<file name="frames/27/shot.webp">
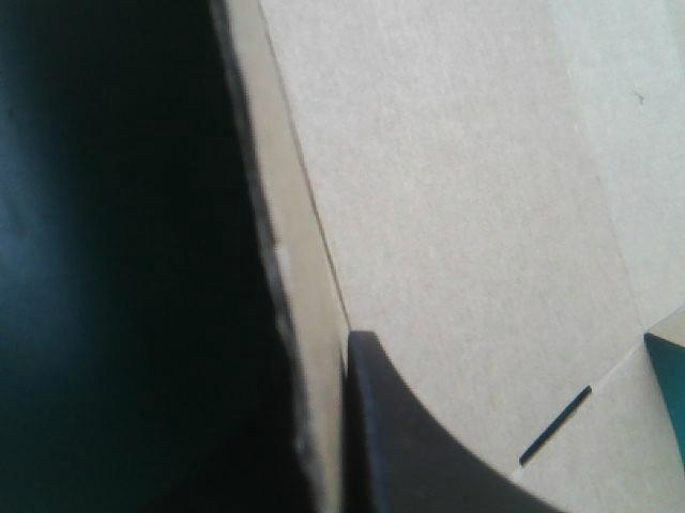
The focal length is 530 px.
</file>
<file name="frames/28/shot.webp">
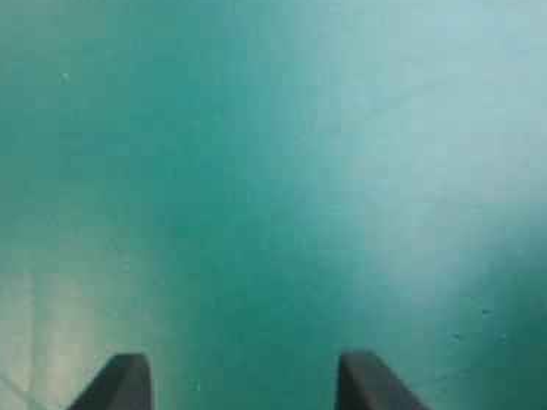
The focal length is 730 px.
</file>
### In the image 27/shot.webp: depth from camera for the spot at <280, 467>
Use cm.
approximately 6.8 centimetres

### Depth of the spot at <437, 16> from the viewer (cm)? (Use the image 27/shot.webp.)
approximately 21.7 centimetres

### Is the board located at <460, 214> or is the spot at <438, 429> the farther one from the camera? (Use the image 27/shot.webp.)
the board located at <460, 214>

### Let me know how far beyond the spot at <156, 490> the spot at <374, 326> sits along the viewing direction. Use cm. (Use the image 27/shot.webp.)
approximately 4.8 centimetres

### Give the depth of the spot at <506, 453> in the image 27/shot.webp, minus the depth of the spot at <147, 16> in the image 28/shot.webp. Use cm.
-9.6 centimetres

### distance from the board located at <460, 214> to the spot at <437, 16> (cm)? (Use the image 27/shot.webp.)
approximately 8.2 centimetres

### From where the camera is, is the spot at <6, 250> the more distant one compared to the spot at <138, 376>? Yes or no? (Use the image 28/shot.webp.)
yes

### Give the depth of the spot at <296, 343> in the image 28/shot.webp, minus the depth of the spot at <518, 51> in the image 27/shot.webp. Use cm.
4.3 centimetres

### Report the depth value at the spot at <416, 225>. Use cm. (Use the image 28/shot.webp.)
approximately 28.2 centimetres

